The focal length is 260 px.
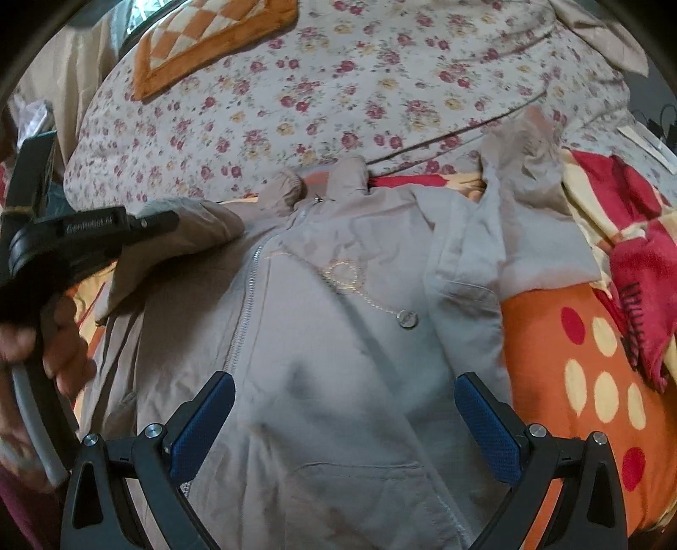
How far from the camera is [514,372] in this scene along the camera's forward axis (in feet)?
0.450

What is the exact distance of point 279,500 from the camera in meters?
0.110

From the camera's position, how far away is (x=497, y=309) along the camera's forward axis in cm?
12.3

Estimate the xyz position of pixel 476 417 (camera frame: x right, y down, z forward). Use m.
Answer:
(0.055, 0.047, 0.087)

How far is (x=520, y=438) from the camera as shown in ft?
0.199

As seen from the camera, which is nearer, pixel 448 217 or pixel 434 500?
pixel 434 500

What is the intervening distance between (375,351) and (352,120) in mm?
334

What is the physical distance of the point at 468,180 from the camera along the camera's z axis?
316 millimetres

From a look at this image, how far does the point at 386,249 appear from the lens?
0.231 metres

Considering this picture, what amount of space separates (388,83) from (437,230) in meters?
0.286

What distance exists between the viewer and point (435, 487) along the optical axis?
92 millimetres

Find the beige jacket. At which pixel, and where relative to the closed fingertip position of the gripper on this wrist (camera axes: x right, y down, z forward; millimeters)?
[322, 339], offset (-13, -11, 36)

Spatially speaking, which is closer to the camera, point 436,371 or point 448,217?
point 436,371

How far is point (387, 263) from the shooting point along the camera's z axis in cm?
22.2

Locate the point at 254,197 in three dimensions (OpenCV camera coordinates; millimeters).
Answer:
(-145, -172, 399)

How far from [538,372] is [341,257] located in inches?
7.10

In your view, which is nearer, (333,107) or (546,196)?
(546,196)

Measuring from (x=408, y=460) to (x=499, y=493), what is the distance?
0.056 m
